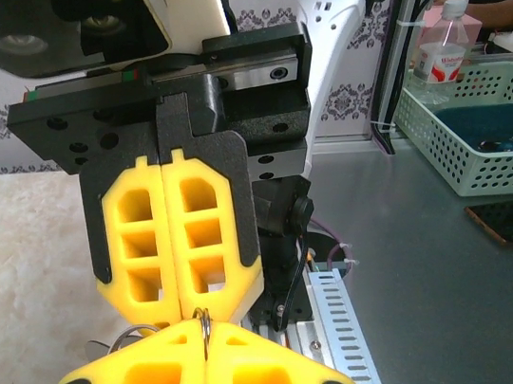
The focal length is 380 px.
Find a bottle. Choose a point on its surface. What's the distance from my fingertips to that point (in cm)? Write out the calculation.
Where the fingertips would meet: pixel (206, 341), depth: about 9.4 cm
Bottle: pixel (443, 47), depth: about 61.1 cm
Ahead = object depth - fingertip depth = 61.1 - 9.4 = 51.7 cm
Right of the fingertips: about 39.5 cm
Down from the fingertips: about -29.5 cm
Straight-line distance = sqrt(ahead^2 + right^2 + down^2) = sqrt(51.7^2 + 39.5^2 + (-29.5)^2) = 71.4 cm
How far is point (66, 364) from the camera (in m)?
0.395
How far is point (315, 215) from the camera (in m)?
0.554
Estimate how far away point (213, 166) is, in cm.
10.9
